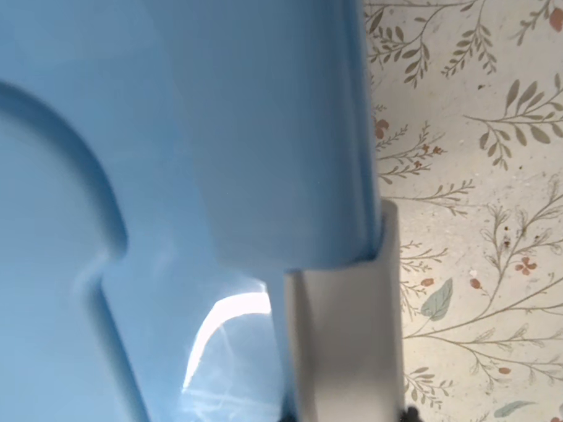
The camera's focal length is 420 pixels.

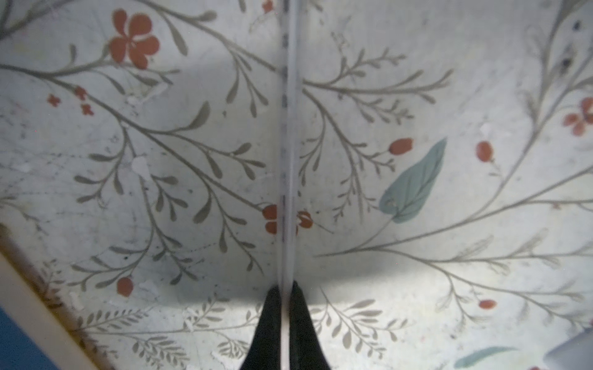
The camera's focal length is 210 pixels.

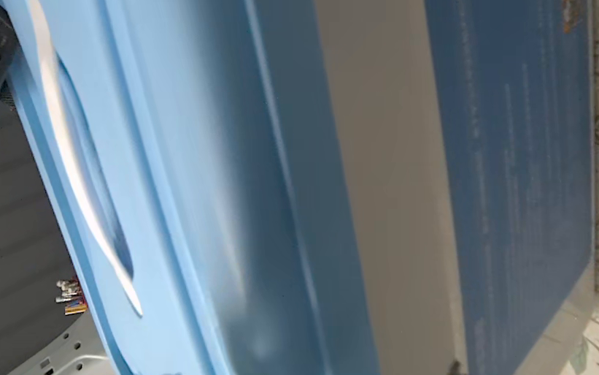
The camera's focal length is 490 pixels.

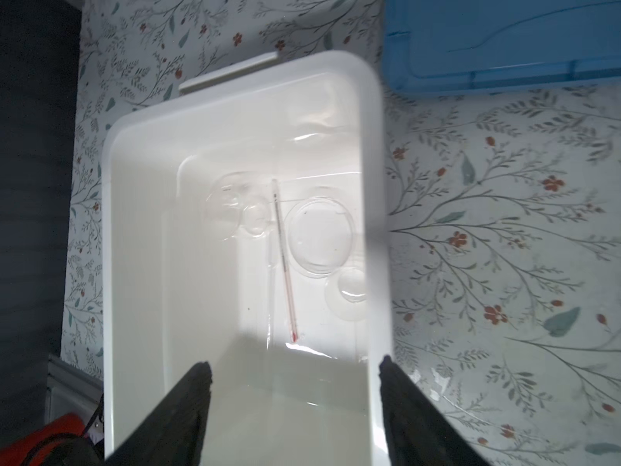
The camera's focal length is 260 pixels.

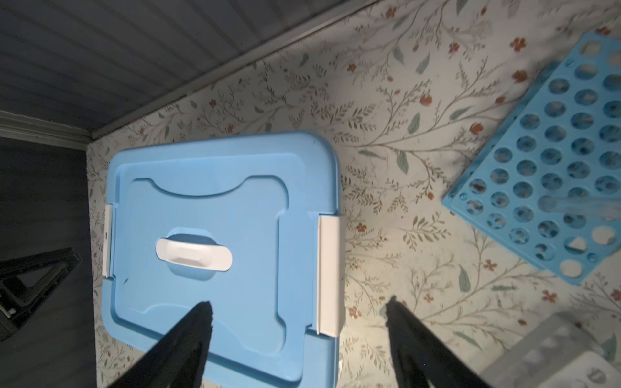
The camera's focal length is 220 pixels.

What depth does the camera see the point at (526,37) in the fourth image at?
The image puts the point at (526,37) in the fourth image at a depth of 254mm.

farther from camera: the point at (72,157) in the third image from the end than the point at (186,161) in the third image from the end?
yes

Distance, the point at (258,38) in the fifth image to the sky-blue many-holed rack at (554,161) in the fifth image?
From the point at (258,38) in the fifth image to the sky-blue many-holed rack at (554,161) in the fifth image it is 487mm.

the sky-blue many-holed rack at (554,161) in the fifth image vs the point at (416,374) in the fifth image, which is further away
Given the sky-blue many-holed rack at (554,161) in the fifth image and the point at (416,374) in the fifth image, the farther one from the lens is the sky-blue many-holed rack at (554,161) in the fifth image.

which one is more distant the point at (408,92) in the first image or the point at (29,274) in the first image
For the point at (408,92) in the first image versus the point at (29,274) in the first image, the deeper object is the point at (408,92) in the first image.

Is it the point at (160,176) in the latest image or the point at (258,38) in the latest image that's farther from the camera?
From the camera's viewpoint, the farther of the point at (160,176) in the latest image and the point at (258,38) in the latest image is the point at (258,38) in the latest image.

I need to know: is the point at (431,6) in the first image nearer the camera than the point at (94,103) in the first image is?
no

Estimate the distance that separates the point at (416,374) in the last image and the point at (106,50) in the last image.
Taking depth into account, the point at (416,374) in the last image and the point at (106,50) in the last image are 611mm apart.

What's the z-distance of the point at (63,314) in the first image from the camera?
The z-distance from the camera to the point at (63,314) in the first image is 101mm.

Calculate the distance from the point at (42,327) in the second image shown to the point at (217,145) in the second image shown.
Straight-line distance, the point at (42,327) in the second image shown to the point at (217,145) in the second image shown: 118mm.

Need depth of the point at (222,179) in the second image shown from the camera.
Looking through the camera, the point at (222,179) in the second image shown is about 79mm away.

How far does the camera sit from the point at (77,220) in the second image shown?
The point at (77,220) in the second image shown appears at a camera distance of 83mm.

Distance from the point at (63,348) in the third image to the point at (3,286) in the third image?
The estimated distance from the point at (63,348) in the third image to the point at (3,286) in the third image is 328mm.

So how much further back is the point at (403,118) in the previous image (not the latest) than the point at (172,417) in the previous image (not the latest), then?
Compared with the point at (172,417) in the previous image (not the latest), the point at (403,118) in the previous image (not the latest) is farther from the lens by 230mm.

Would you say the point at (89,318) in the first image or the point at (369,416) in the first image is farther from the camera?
Comparing how far the point at (89,318) in the first image and the point at (369,416) in the first image are from the camera, the farther is the point at (89,318) in the first image.

